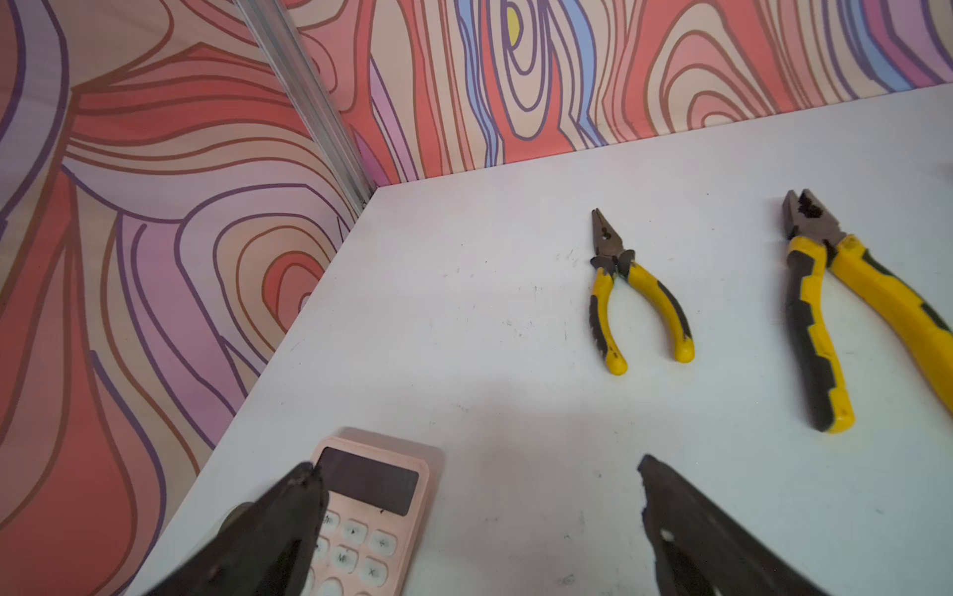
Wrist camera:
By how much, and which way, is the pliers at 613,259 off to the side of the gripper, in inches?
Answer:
4.3 in right
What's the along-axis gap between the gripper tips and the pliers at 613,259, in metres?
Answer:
0.185 m
